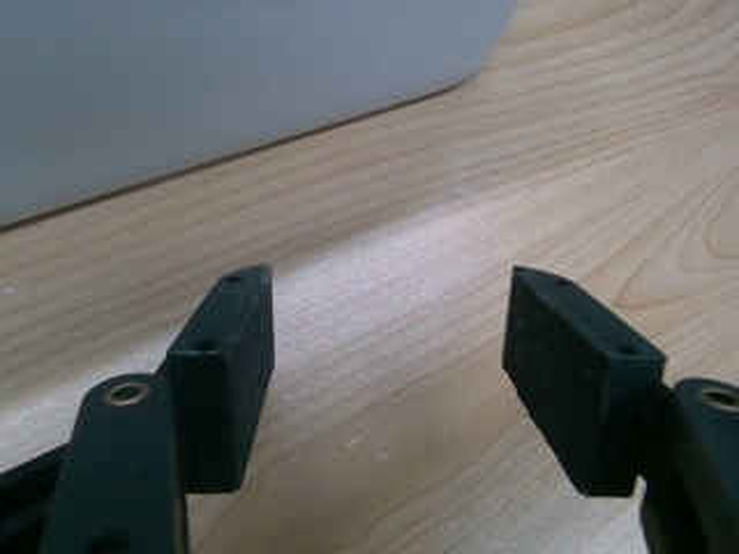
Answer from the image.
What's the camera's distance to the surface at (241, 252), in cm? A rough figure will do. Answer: 13 centimeters
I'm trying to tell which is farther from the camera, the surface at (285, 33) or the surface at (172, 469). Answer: The surface at (285, 33)
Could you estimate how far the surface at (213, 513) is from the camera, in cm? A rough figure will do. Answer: 10 centimeters
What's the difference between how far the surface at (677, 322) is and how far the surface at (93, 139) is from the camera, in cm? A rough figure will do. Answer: 4 centimeters
